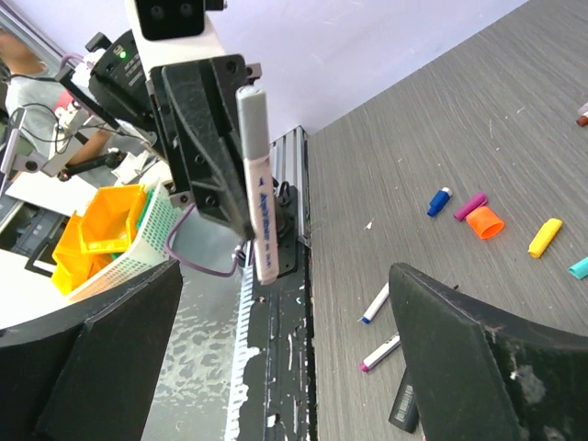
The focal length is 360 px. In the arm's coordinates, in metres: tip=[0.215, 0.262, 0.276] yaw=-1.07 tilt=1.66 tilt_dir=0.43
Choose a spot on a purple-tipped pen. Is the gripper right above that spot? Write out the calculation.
Purple-tipped pen: at (479, 199)
Spot straight below the gripper: (464, 434)
Gap right in the image ≈ 0.100 m
Gap up in the image ≈ 0.225 m
Image right, in the arm's axes = (cos(yaw), sin(yaw)) = (cos(-1.07), sin(-1.07)) = (0.480, -0.877)
Image up, in the arm's axes = (-sin(yaw), cos(yaw)) = (0.877, 0.480)
Move = gap right × image right + gap up × image up = 0.100 × (0.480, -0.877) + 0.225 × (0.877, 0.480) = (0.245, 0.020) m
Goal = tip + move = (0.215, 0.262) + (0.245, 0.020) = (0.460, 0.282) m
Distance to move = √(0.245² + 0.020²) = 0.246 m
Lined up (within 0.02 m)? 0.246 ≥ 0.02, so no
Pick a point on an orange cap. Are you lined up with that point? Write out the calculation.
Orange cap: at (482, 220)
Spot straight below the gripper: (464, 434)
Gap right in the image ≈ 0.093 m
Gap up in the image ≈ 0.190 m
Image right, in the arm's axes = (cos(yaw), sin(yaw)) = (cos(-1.07), sin(-1.07)) = (0.480, -0.877)
Image up, in the arm's axes = (-sin(yaw), cos(yaw)) = (0.877, 0.480)
Move = gap right × image right + gap up × image up = 0.093 × (0.480, -0.877) + 0.190 × (0.877, 0.480) = (0.211, 0.010) m
Goal = tip + move = (0.215, 0.262) + (0.211, 0.010) = (0.426, 0.272) m
Distance to move = √(0.211² + 0.010²) = 0.211 m
Lined up (within 0.02 m)? 0.211 ≥ 0.02, so no
